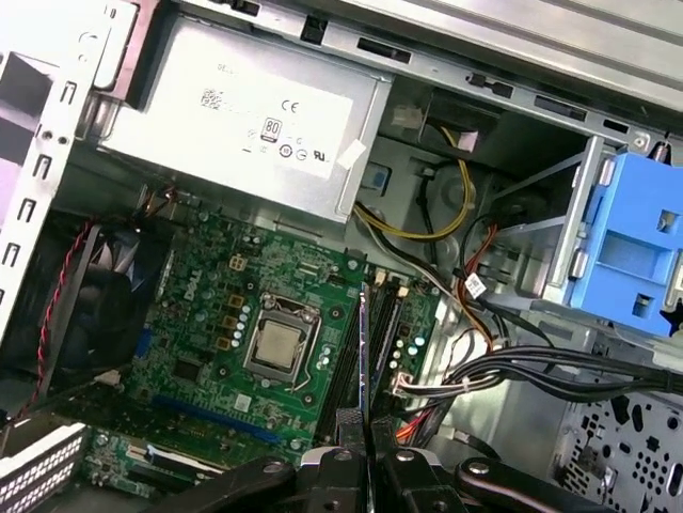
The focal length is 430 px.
What's the minimum gripper opening that fits around the CPU socket?
(A) 1.9 in
(B) 1.1 in
A

